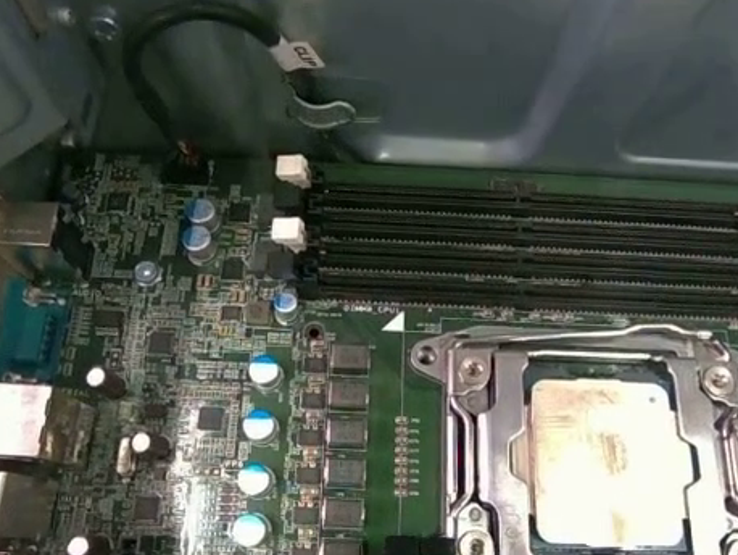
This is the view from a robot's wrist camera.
please estimate depth for the point at (593, 86)
Report lengths in cm. Number only.
17.2
For the cpu cover at pixel (501, 460) and the point at (569, 139), which is farther from the camera?
point at (569, 139)
From where this photo was taken, how far away is the point at (113, 47)? Report lengths in cm. Number only.
16.0
is the point at (373, 78) closer than 9 centimetres to the camera
no
Which one is more in the foreground, the point at (563, 328) or the point at (732, 15)?
point at (732, 15)
